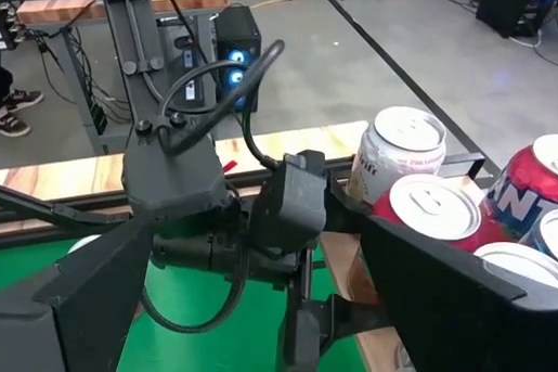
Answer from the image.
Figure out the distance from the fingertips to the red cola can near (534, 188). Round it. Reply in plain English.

From the end effector fingertips to the red cola can near (534, 188) it is 25 centimeters.

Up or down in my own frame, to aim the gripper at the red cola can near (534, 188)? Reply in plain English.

To aim directly at the red cola can near (534, 188), the end effector must shift, in its own frame, down.

